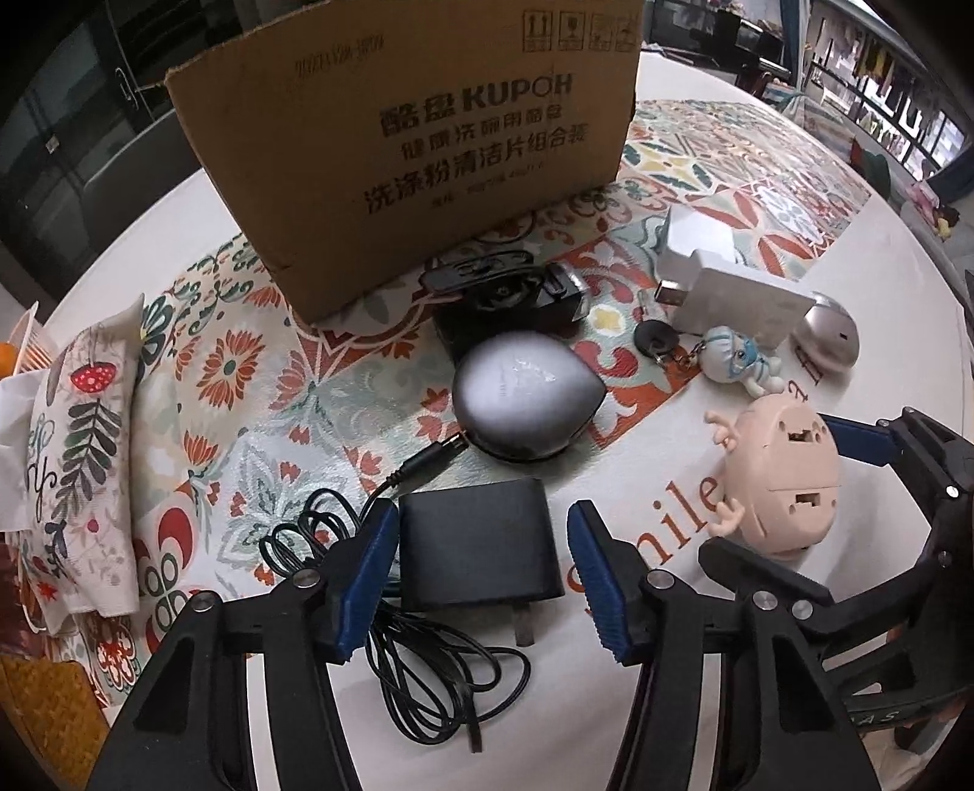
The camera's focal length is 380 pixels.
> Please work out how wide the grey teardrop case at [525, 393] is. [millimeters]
It measures about 51 millimeters.
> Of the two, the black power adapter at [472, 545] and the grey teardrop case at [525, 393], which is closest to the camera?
The black power adapter is closer.
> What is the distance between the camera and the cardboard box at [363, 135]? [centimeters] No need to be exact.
Roughly 11 centimeters from the viewpoint.
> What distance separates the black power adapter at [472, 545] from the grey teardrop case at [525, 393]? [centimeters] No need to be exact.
Approximately 6 centimeters.
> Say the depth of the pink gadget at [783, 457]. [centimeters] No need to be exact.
Depth: 11 centimeters.
